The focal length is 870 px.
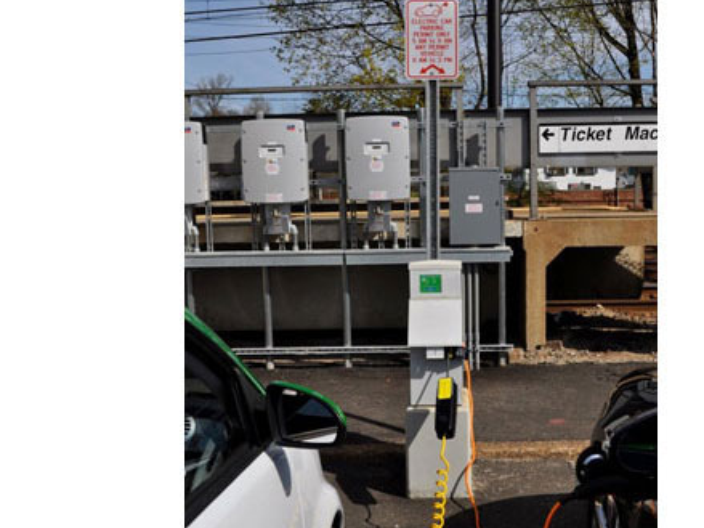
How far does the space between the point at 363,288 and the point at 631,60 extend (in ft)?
25.4

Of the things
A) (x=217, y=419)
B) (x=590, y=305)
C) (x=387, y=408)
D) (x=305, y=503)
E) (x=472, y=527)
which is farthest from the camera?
(x=590, y=305)

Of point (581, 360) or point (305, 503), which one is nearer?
point (305, 503)

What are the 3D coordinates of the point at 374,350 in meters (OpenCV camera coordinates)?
(0.22, 0.84, 8.51)

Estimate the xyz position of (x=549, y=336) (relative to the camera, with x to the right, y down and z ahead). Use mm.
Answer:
(2230, 817, 9733)

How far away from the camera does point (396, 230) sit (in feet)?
29.5

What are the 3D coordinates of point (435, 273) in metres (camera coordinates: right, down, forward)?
(0.50, 0.06, 5.20)

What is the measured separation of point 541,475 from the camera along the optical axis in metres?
5.44

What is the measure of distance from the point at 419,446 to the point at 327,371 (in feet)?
11.7

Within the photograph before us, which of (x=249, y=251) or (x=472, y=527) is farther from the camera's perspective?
(x=249, y=251)

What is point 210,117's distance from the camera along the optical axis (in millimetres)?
9095

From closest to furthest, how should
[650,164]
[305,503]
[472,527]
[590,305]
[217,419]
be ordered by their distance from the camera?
[217,419] → [305,503] → [472,527] → [650,164] → [590,305]

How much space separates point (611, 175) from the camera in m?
15.9

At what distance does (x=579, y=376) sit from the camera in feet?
26.2

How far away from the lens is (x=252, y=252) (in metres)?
8.70

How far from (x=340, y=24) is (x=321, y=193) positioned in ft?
29.0

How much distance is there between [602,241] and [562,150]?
995 millimetres

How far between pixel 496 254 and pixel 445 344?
3145 mm

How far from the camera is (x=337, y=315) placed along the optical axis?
31.9ft

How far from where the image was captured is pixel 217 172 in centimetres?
920

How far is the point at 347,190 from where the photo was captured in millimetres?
8612

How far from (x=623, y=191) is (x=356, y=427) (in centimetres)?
1286

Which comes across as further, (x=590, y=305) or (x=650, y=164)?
(x=590, y=305)
